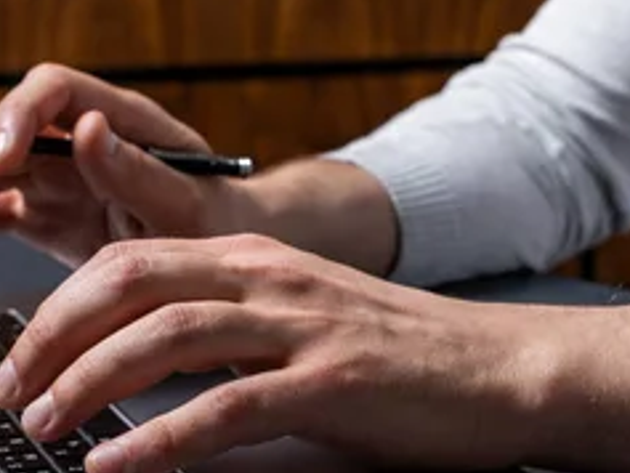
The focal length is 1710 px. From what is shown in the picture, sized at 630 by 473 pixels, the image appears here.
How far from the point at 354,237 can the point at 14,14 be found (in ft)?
3.55

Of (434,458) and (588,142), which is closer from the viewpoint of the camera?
(434,458)

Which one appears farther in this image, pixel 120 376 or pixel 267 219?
pixel 267 219

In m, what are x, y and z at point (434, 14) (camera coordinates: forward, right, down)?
(2.28, 0.16, -0.29)

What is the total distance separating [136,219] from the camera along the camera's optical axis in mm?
1007

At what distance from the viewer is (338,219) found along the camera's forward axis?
110cm

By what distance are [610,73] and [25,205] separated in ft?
1.51

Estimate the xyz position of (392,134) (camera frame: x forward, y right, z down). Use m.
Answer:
(1.21, 0.05, -0.07)

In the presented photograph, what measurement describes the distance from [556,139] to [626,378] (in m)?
0.53

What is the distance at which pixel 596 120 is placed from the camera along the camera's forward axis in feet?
4.15

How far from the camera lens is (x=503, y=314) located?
2.44 ft

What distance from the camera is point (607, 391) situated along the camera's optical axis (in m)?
0.72

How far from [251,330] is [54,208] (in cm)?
38

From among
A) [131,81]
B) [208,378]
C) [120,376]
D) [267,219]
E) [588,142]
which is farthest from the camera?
[131,81]

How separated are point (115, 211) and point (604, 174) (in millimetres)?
423

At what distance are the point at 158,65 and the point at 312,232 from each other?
3.64ft

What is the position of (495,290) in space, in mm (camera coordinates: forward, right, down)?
(1120, 117, 36)

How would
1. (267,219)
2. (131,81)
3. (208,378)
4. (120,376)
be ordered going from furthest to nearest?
1. (131,81)
2. (267,219)
3. (208,378)
4. (120,376)

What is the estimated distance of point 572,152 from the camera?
125cm

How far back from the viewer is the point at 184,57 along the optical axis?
216 cm

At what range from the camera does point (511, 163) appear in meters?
1.20

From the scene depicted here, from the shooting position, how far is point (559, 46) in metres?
1.28
